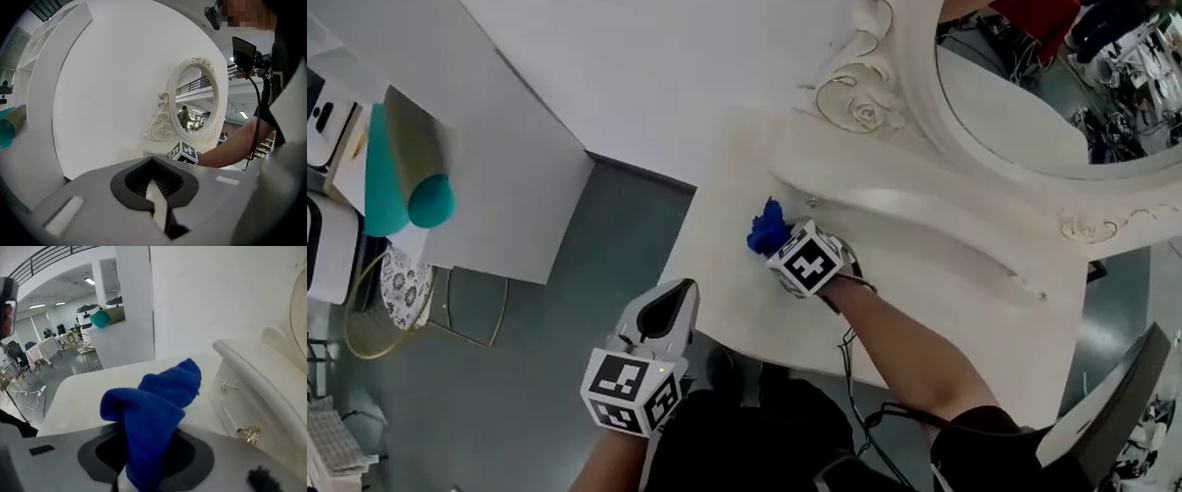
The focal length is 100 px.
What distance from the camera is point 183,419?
121 millimetres

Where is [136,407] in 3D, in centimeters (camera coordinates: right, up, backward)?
(-1.3, -2.9, -6.8)

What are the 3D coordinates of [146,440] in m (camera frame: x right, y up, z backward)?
(-0.004, -0.053, -0.061)

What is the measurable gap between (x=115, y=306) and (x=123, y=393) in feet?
7.715

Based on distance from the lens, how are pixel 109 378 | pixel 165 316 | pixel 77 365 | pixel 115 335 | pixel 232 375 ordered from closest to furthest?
1. pixel 232 375
2. pixel 109 378
3. pixel 165 316
4. pixel 115 335
5. pixel 77 365

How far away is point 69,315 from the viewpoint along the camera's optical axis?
10.949 ft

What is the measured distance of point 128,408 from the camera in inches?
2.85

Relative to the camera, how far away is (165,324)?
599 mm

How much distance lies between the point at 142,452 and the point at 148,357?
99.7 cm

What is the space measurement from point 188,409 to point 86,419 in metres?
0.159

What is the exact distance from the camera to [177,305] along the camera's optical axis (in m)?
0.419

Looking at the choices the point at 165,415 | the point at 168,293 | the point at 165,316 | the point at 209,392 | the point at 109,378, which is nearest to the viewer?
the point at 165,415

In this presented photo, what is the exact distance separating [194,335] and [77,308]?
549.7 centimetres

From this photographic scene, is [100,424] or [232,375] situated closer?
[232,375]

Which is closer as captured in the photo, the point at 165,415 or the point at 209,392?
the point at 165,415

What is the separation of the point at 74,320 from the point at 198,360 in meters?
5.736

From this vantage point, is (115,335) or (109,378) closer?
(109,378)

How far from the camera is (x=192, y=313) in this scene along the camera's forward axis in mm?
341

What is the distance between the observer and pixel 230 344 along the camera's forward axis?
9.4 cm

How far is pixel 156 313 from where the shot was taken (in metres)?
0.714

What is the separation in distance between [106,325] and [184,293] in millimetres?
629

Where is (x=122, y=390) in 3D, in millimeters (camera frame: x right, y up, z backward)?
(-27, -18, -79)

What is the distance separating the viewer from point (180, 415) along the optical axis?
0.070 metres
